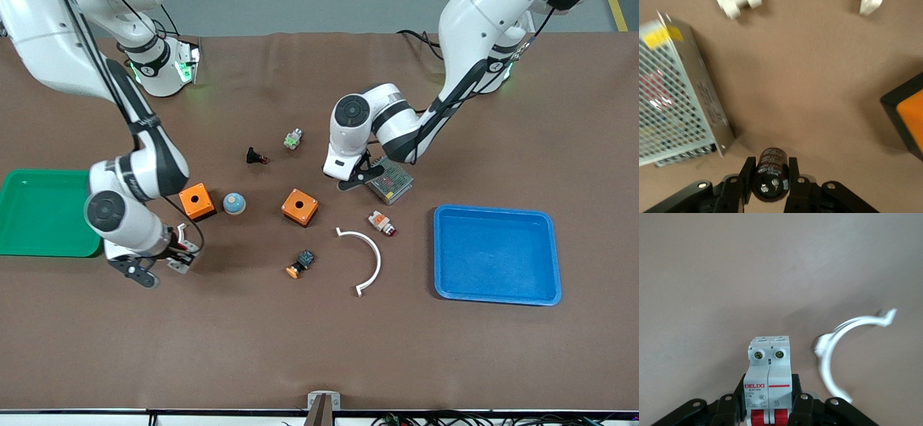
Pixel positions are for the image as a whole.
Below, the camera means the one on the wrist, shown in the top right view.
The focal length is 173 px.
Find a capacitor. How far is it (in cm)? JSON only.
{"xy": [769, 172], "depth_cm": 12.6}
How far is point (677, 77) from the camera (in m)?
0.138
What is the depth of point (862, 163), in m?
0.187
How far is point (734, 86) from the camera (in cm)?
17.4
